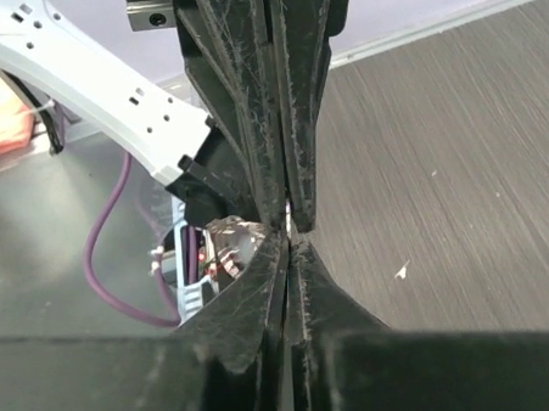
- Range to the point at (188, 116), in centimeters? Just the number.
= 45.8
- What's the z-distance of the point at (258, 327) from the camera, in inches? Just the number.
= 3.4
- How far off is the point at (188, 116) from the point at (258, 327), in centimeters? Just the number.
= 39.2
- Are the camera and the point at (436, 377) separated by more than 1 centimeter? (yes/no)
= yes
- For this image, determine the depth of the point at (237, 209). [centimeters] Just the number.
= 46.8
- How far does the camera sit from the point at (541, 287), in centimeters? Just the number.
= 45.4
